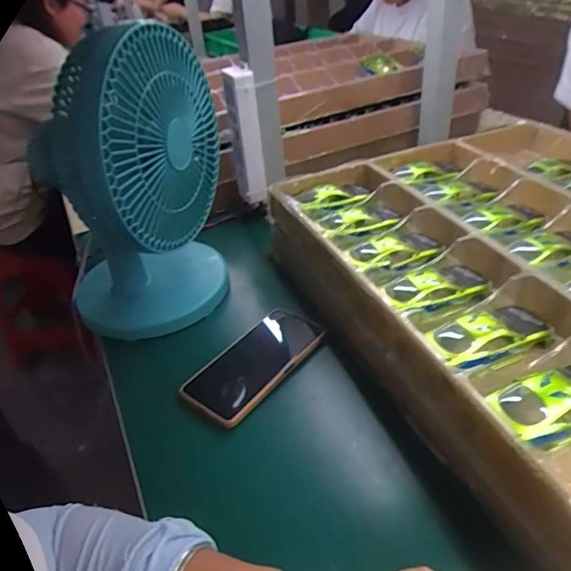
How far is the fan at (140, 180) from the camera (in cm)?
56.5
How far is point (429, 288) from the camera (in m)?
0.49
